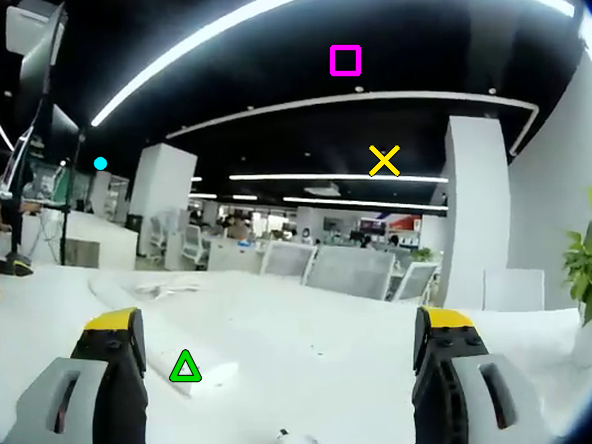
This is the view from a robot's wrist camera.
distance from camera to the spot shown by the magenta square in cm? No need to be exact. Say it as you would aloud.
One hundred ninety-eight centimetres
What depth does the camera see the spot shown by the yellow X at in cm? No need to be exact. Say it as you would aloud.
Four hundred three centimetres
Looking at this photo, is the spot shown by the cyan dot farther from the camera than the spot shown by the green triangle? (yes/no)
Yes
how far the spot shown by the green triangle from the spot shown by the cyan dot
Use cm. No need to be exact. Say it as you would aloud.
Six hundred forty-eight centimetres
